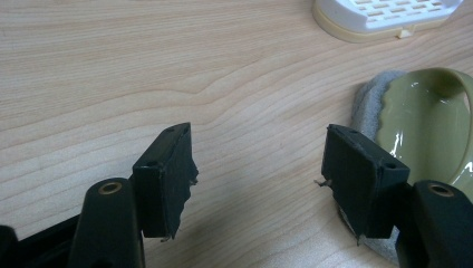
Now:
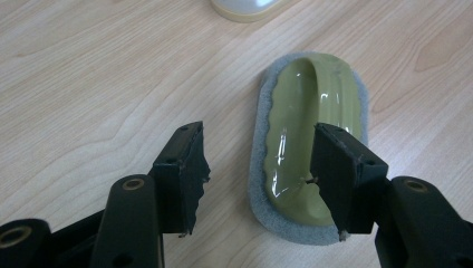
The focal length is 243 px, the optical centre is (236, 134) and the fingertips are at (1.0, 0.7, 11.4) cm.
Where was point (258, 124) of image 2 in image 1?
[366, 121]
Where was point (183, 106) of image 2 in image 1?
[277, 88]
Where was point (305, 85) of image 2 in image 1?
[423, 94]
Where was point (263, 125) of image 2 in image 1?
[373, 123]
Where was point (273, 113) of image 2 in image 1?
[386, 113]
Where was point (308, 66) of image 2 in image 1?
[434, 75]
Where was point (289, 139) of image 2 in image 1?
[407, 139]
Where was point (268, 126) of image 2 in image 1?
[379, 124]
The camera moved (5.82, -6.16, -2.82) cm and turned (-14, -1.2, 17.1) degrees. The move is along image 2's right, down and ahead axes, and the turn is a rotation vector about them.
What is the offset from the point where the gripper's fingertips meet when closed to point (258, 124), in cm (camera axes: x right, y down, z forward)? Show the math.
Same point in image 1: (366, 121)
Lens distortion: small
Without the rotation = (366, 121) rotated by (14, 1.2, -17.1) degrees = (362, 17)
Shift in y = 17 - 124 = -107 px
Pixels from centre = 17 - 134 = -117 px
Depth = (focal length · move down - pixels from centre · move ahead) / shift = (243 · (-6.16) - (-117) · (-2.82)) / (-107) = (-1496.88 - 329.94) / (-107) = -1826.82 / (-107) = 17.1 cm
Right of the camera = (x - centre x) · depth / focal length = (258 - 236) · 17.1 / 243 = 1.5 cm
Down from the camera = (y - centre y) · depth / focal length = (124 - 134) · 17.1 / 243 = -0.7 cm
Offset = (right, down, depth) - fingertips = (1.5, -0.7, 17.1) - (1.0, 0.7, 11.4) = (0.5, -1.4, 5.7) cm
Between the fingers? no
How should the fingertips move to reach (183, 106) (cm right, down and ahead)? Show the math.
Same point in image 1: (277, 88)
Lens distortion: small
Without the rotation = (277, 88) rotated by (14, 1.2, -17.1) degrees = (260, 11)
Shift in y = 11 - 106 = -95 px
Pixels from centre = 11 - 134 = -123 px
Depth = (focal length · move down - pixels from centre · move ahead) / shift = (243 · (-6.16) - (-123) · (-2.82)) / (-95) = (-1496.88 - 346.86) / (-95) = -1843.74 / (-95) = 19.4 cm
Right of the camera = (x - centre x) · depth / focal length = (183 - 236) · 19.4 / 243 = -4.2 cm
Down from the camera = (y - centre y) · depth / focal length = (106 - 134) · 19.4 / 243 = -2.2 cm
Offset = (right, down, depth) - fingertips = (-4.2, -2.2, 19.4) - (1.0, 0.7, 11.4) = (-5.2, -2.9, 8.0) cm
Between the fingers? no
